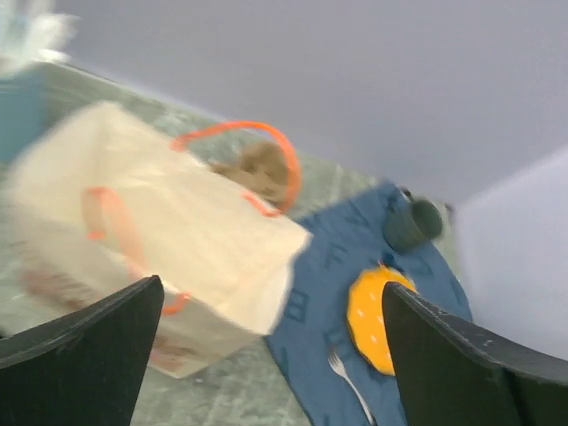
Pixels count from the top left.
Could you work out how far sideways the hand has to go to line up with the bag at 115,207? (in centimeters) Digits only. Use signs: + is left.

17.8

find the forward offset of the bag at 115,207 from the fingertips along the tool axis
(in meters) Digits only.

0.207

